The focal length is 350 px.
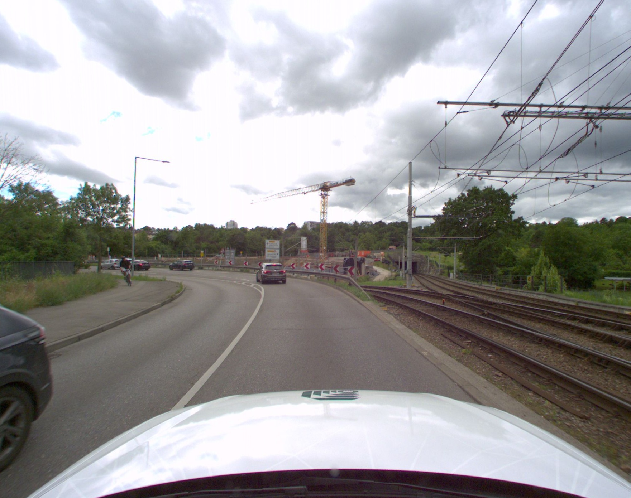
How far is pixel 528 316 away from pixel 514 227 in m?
67.3

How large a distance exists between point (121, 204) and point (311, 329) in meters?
37.0

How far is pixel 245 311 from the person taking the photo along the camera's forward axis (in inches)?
475

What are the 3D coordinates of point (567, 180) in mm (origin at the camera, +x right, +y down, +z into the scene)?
(9025, -2418, 12202)

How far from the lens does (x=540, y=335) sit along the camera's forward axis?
7313 mm

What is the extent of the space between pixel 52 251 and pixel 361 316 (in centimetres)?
2160

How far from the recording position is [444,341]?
24.4ft

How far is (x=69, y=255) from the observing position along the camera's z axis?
22657mm

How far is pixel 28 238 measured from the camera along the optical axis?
2372 cm

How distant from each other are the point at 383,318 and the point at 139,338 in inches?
246

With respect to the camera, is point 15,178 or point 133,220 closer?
point 15,178

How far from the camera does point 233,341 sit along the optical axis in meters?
7.22

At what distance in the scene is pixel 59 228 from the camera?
22986mm

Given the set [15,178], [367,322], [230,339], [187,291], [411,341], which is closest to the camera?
[411,341]

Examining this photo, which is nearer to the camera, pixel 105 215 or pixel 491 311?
pixel 491 311

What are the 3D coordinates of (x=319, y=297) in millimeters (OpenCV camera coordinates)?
(209, 2283, 16390)

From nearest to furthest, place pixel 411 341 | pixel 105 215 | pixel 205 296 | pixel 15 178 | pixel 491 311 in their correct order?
pixel 411 341 → pixel 491 311 → pixel 205 296 → pixel 15 178 → pixel 105 215

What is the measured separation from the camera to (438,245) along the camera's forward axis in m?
77.4

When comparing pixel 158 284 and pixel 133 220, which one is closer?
pixel 158 284

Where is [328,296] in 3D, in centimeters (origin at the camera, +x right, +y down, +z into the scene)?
(66, 226, 1666)

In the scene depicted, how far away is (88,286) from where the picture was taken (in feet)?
51.7

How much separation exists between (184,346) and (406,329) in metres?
5.01

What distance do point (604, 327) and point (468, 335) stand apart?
514 cm
